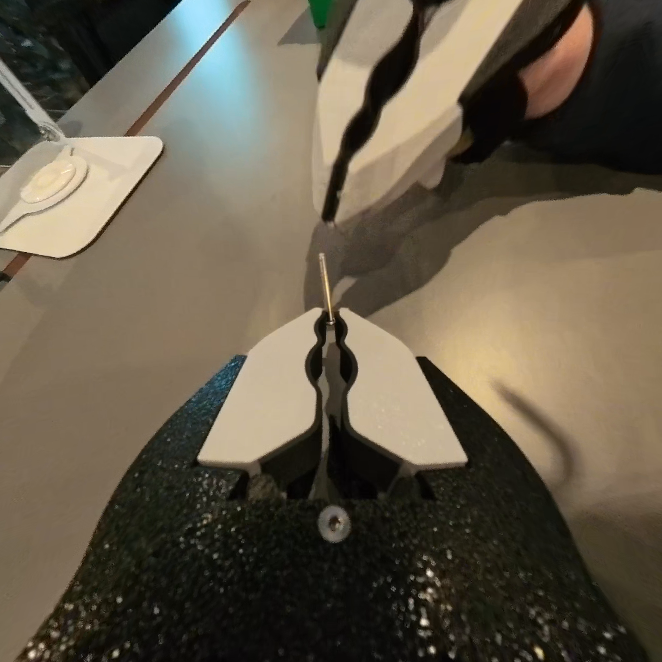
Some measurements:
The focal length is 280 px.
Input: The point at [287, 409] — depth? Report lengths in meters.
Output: 0.076
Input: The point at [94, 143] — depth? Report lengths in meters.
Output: 0.331
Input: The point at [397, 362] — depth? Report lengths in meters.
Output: 0.094
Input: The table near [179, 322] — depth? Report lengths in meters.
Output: 0.196
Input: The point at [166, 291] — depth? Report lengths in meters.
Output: 0.211
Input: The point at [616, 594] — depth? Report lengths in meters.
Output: 0.101
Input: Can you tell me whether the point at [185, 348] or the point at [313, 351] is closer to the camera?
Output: point at [313, 351]
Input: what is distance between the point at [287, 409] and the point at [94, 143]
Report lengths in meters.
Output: 0.445
